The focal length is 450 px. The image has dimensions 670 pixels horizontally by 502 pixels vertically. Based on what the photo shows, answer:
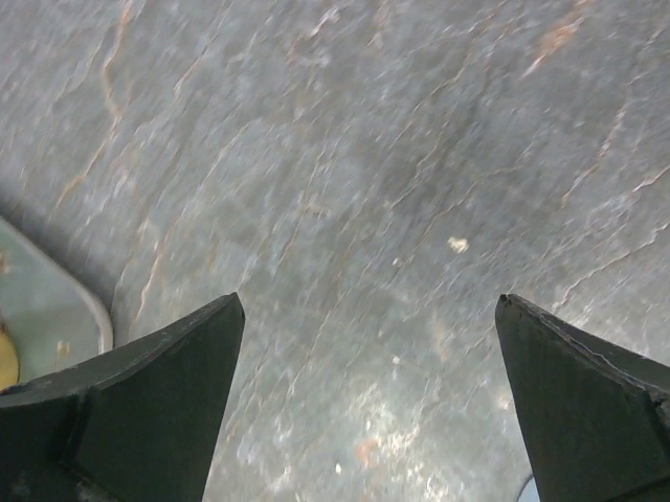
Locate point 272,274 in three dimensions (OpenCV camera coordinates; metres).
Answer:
(-0.036, 0.014, 0.271)

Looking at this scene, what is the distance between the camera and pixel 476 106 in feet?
0.75

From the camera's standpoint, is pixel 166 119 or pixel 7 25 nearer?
pixel 166 119

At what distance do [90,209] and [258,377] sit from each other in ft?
0.54

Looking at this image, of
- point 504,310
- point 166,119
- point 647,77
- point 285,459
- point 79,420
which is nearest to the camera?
point 79,420

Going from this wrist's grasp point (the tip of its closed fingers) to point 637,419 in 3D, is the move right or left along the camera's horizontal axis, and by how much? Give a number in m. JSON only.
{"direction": "right", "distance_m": 0.036}

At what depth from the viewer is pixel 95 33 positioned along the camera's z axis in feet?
1.05

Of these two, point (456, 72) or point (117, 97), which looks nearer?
point (456, 72)

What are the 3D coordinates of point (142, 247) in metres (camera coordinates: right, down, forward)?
(-0.124, -0.002, 0.305)

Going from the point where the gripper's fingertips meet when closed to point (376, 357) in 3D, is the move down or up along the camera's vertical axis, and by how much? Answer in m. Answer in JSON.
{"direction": "down", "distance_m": 0.041}

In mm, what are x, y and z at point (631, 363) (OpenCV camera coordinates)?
(58, 22, 83)

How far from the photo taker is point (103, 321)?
0.31 metres

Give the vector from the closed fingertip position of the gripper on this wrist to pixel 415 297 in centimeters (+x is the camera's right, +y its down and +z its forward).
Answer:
(3.2, 0.8, 9.2)

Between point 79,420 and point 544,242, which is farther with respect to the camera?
point 544,242

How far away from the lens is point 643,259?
20.2cm

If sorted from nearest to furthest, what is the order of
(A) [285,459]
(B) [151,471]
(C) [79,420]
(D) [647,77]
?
1. (C) [79,420]
2. (B) [151,471]
3. (D) [647,77]
4. (A) [285,459]

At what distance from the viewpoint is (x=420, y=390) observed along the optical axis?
240 mm

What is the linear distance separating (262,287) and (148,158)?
0.12m

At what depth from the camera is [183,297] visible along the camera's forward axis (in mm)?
294

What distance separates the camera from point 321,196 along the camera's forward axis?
26.0cm

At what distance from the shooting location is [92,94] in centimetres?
32.1

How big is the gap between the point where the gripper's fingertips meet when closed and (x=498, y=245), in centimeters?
10.8

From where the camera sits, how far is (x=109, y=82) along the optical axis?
31.5 centimetres

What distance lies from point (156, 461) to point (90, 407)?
0.03 metres

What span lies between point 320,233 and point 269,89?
92 mm

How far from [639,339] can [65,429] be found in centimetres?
22.8
